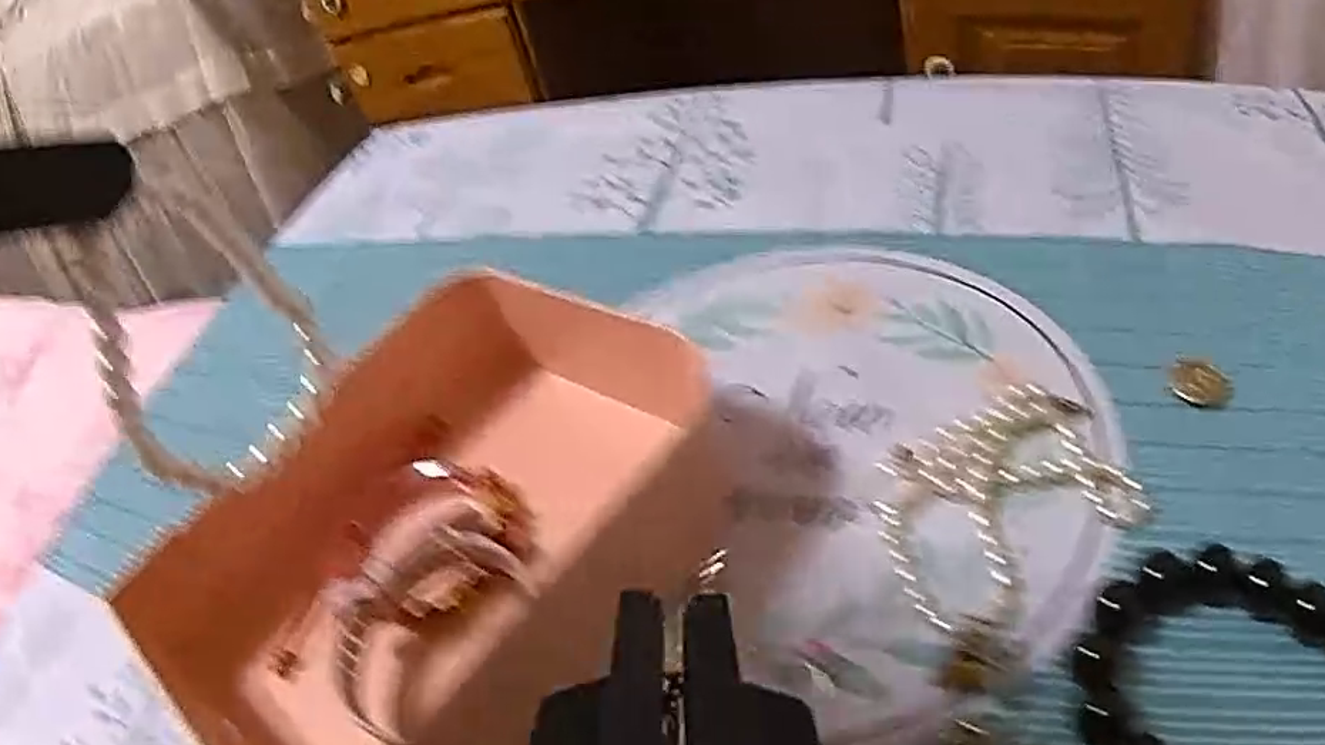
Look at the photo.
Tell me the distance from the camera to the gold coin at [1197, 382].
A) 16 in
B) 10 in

B)

